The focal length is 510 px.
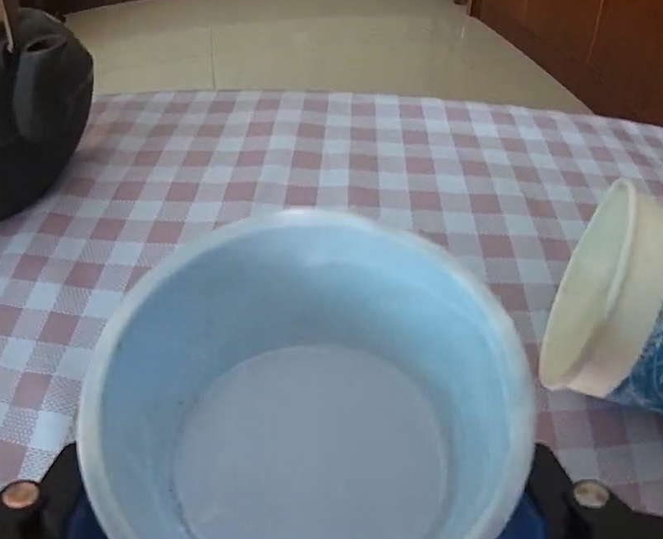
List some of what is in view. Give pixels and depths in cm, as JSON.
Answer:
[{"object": "bowl", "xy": [306, 427], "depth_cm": 11.4}]

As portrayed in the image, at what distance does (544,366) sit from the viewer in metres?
0.157

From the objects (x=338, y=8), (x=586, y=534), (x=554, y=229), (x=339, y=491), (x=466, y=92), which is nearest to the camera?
(x=586, y=534)

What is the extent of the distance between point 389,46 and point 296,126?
145.7 cm

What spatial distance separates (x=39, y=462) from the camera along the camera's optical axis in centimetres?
13.6

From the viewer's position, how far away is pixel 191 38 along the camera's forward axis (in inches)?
63.28

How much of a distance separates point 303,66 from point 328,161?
4.234ft

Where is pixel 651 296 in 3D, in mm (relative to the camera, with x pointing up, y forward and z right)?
(-7, 116, 87)

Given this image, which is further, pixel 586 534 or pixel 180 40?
pixel 180 40

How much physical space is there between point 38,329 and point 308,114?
0.189 meters

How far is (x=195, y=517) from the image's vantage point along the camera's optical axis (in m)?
0.101

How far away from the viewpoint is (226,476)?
10.7 cm

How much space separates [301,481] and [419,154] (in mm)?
192

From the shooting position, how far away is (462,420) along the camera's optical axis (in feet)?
0.343

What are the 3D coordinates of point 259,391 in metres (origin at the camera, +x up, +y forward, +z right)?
(-0.029, 0.117, -0.017)

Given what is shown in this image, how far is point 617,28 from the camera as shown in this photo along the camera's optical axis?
3.529 feet

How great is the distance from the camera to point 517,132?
27.8 cm

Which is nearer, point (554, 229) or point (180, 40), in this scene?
point (554, 229)
